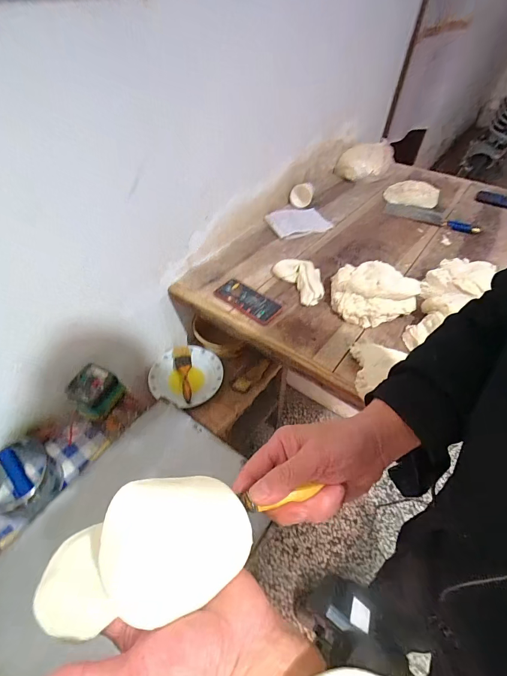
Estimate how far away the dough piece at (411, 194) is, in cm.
119.7
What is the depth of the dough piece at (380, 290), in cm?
81.9
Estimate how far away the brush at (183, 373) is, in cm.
96.4
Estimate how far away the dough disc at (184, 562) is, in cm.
26.5
